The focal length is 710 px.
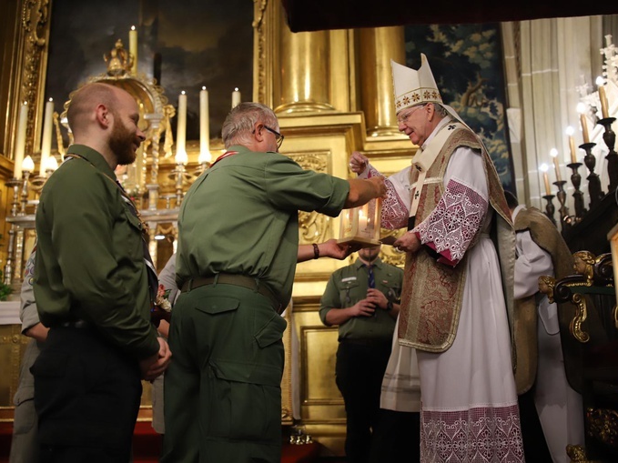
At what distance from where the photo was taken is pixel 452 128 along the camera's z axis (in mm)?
3208

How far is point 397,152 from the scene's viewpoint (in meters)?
6.78

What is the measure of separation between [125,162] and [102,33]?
595cm

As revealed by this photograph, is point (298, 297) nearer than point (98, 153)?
No

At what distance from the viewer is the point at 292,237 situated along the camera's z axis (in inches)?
101

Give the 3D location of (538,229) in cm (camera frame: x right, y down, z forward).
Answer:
(128, -1, 395)

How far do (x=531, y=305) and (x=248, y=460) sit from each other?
7.06 feet

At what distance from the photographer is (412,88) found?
337cm

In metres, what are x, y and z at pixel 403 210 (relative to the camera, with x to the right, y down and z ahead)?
(0.47, -0.10, 3.52)

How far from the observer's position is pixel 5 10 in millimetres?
7767

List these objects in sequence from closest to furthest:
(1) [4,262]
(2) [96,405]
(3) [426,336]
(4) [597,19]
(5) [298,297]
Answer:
(2) [96,405] < (3) [426,336] < (5) [298,297] < (1) [4,262] < (4) [597,19]

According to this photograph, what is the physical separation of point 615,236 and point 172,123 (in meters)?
5.72

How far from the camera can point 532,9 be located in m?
3.16

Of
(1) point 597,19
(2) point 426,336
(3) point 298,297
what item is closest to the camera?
(2) point 426,336

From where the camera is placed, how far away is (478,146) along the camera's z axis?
10.2 feet

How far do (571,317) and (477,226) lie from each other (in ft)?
3.72

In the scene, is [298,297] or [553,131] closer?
[298,297]

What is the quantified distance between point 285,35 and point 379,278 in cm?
278

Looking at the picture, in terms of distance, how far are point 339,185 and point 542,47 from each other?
7.03m

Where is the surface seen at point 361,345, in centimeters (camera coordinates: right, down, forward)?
(34, 73, 460)

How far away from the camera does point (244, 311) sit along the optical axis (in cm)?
233

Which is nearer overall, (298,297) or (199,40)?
(298,297)

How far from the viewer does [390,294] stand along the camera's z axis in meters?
4.85
